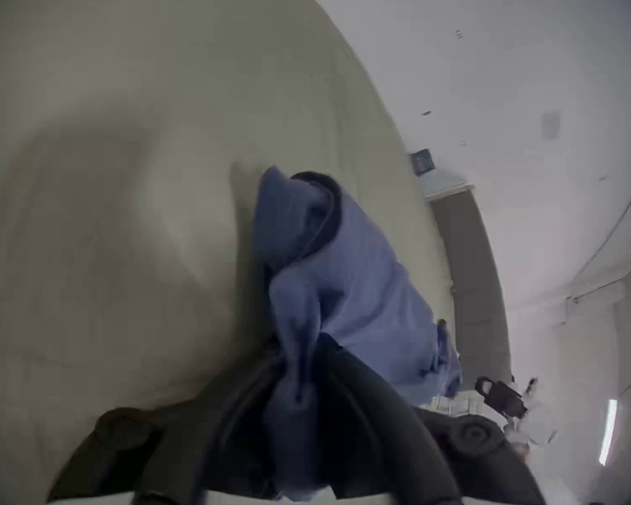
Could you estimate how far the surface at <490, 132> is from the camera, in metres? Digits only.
0.978
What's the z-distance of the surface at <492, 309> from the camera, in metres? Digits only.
0.938
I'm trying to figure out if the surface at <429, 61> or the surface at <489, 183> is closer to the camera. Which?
surface at <429, 61>
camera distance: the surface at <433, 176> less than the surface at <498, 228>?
yes
